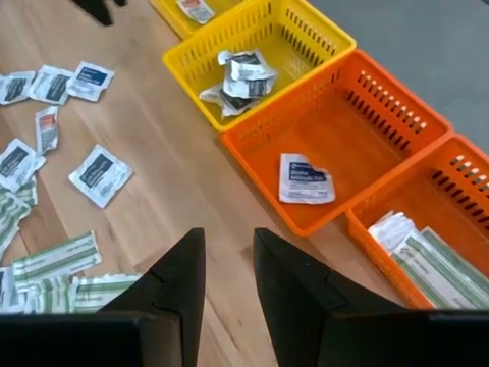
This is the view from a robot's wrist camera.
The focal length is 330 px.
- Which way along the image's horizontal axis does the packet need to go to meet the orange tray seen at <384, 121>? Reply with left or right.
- Right.
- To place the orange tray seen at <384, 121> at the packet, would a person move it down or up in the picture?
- Down.
